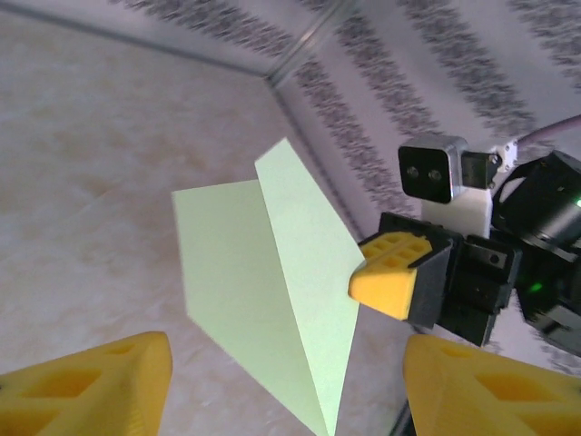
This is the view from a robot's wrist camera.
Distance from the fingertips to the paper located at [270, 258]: 4 inches.
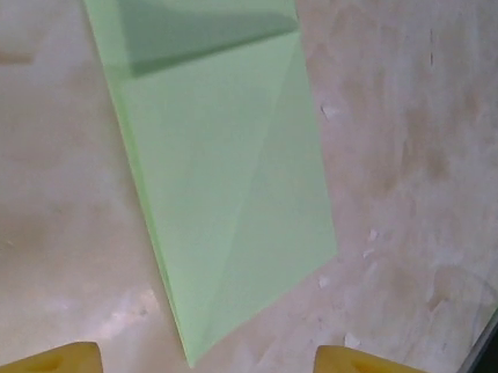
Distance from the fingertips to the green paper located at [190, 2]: 5 inches.
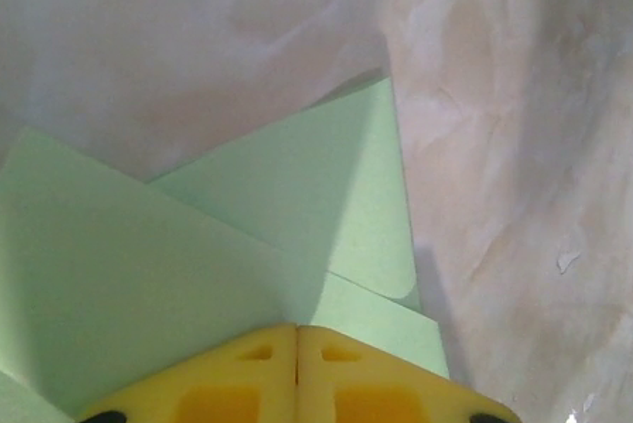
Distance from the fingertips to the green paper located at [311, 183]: 1 inch.
